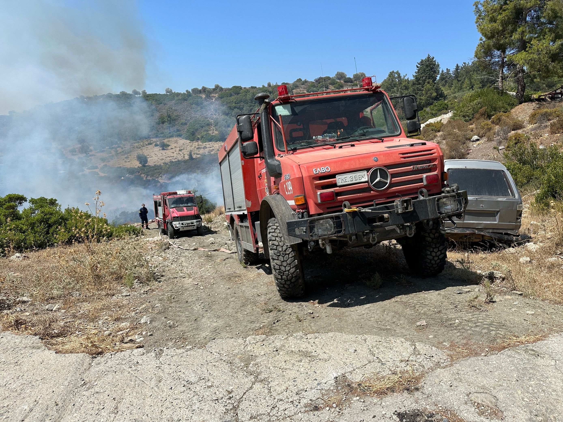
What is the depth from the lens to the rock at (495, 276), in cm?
550.8
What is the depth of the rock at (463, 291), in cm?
505.9
